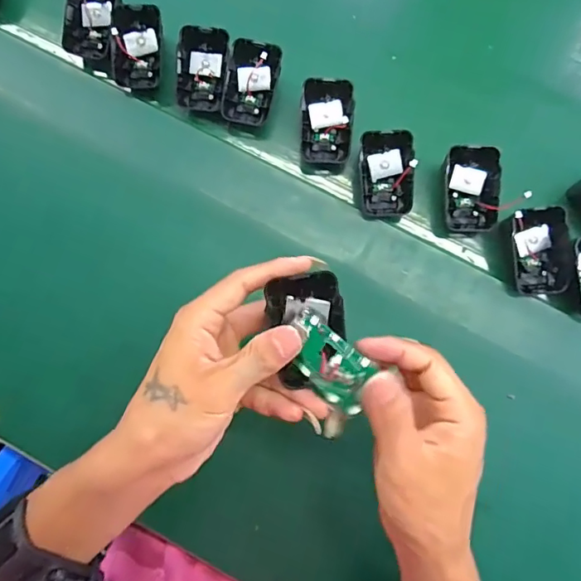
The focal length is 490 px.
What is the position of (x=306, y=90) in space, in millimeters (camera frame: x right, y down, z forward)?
(13, -168, 392)

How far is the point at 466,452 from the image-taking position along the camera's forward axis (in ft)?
0.931

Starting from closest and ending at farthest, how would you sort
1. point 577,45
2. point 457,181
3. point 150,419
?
point 150,419 → point 457,181 → point 577,45

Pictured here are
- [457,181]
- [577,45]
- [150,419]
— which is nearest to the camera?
[150,419]

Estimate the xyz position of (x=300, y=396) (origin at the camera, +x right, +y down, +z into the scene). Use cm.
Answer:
(0.6, 6.2, 30.2)

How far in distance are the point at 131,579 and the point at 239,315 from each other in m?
0.216

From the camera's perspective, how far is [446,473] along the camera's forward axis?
0.923 feet

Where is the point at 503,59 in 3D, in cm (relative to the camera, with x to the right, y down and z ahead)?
(22.2, -24.1, 48.5)

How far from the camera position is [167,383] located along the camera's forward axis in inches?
10.90

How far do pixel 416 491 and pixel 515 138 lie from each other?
0.379 meters

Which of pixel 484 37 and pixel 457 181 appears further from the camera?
pixel 484 37

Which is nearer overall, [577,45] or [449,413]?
[449,413]

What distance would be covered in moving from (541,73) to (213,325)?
16.68 inches

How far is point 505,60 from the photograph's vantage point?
1.589ft

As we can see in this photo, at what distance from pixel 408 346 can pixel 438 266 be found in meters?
0.136

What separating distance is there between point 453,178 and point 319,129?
0.121 metres

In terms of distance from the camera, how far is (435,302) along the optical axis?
40.2cm

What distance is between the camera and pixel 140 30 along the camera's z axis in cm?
41.1

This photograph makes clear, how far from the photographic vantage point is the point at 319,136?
0.413m

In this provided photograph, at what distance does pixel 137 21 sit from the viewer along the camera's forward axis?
0.405m

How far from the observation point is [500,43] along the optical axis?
483mm

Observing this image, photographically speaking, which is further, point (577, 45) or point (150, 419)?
point (577, 45)

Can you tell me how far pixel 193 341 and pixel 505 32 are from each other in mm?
452
